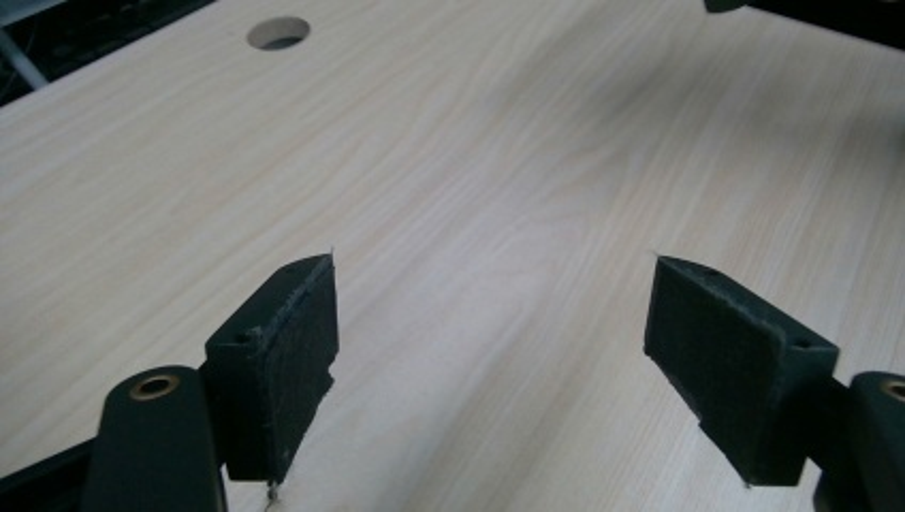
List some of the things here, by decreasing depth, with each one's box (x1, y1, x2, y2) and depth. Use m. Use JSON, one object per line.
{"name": "black plastic part", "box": [645, 256, 839, 486], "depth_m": 0.092}
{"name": "black plastic part", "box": [201, 256, 339, 482], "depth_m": 0.085}
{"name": "black plastic part", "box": [81, 367, 226, 512], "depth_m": 0.067}

